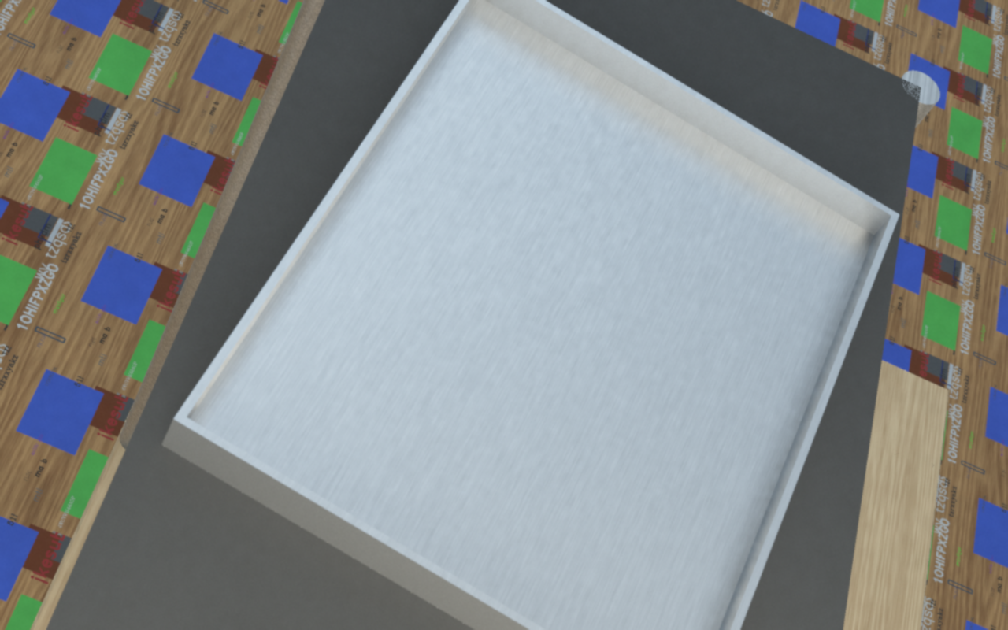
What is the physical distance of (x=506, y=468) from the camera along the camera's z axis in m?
0.785

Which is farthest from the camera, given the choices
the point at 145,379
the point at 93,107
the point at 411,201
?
the point at 93,107

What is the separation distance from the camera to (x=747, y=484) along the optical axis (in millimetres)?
824

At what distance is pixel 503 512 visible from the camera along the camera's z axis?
30.41 inches

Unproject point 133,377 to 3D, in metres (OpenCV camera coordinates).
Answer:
(-0.441, 0.074, 2.387)

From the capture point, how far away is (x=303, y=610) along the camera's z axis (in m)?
0.721

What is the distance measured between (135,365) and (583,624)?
1707 mm

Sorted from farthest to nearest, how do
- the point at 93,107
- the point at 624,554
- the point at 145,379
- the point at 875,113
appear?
the point at 93,107, the point at 145,379, the point at 875,113, the point at 624,554

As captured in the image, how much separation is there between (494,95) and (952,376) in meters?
2.102

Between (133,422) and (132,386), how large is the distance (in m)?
1.013

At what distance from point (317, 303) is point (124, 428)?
0.638 m

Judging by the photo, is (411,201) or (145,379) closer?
(411,201)

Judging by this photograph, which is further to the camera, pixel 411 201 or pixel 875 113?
pixel 875 113

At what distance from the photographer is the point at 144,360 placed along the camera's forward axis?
7.893 ft

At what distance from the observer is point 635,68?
0.919 meters

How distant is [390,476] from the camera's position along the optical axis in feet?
2.502

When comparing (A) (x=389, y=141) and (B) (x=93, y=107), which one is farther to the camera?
(B) (x=93, y=107)

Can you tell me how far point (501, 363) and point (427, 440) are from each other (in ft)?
0.175

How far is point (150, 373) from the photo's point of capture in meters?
1.339

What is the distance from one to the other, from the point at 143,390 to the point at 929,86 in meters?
0.595

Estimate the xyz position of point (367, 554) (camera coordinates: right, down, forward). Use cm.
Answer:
(-5.0, 8.8, 73.6)

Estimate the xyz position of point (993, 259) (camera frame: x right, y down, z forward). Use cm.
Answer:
(74.5, -8.5, 305.4)

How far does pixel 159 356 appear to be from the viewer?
132.0 cm
